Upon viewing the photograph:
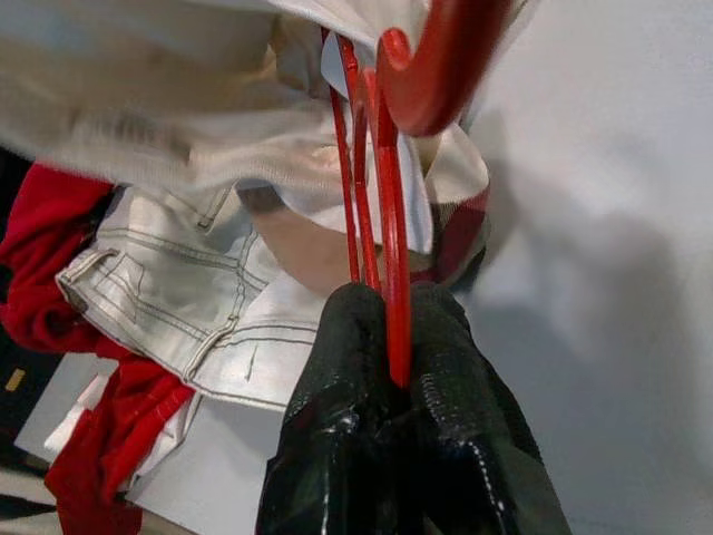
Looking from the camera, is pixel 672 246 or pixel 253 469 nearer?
pixel 672 246

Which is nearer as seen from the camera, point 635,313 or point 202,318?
point 635,313

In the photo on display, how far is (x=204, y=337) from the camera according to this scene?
0.310 m

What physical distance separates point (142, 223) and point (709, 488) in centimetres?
35.3

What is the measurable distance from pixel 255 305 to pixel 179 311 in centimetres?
14.4

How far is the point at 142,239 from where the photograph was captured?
345 mm

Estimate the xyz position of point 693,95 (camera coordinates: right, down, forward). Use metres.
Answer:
(0.124, -0.060, 0.165)

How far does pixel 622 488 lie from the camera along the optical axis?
120mm

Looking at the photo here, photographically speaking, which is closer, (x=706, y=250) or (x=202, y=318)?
(x=706, y=250)

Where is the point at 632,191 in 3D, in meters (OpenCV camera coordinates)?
(0.101, -0.025, 0.163)

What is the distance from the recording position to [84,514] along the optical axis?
344mm

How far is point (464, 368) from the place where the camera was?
0.064 m

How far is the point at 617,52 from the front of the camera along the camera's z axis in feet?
0.662

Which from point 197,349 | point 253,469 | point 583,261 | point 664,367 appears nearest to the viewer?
point 664,367

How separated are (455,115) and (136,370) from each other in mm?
355

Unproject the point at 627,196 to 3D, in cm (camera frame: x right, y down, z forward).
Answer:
(9.9, -2.3, 16.3)

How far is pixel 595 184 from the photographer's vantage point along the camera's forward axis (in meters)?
0.175

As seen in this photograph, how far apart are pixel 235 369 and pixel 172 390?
0.162 m

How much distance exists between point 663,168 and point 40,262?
49.0cm

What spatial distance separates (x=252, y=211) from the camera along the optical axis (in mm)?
225

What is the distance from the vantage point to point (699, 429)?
11.5 cm

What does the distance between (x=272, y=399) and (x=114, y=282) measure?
236mm

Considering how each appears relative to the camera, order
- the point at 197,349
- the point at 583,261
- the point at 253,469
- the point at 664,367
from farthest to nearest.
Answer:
the point at 197,349, the point at 253,469, the point at 583,261, the point at 664,367
